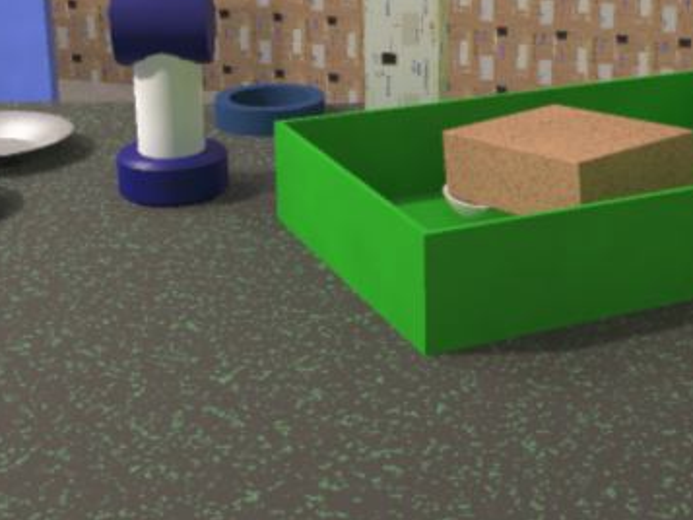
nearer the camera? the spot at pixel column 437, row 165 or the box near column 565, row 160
The box near column 565, row 160.
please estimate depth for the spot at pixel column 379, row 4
Around 103.4 cm.
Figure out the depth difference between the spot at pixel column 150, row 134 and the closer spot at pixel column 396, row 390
Around 29.1 cm.
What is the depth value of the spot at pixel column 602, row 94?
Around 107.9 cm.
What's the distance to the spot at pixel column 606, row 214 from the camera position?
Around 80.4 cm.
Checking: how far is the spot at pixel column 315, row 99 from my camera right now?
Around 124.0 cm.
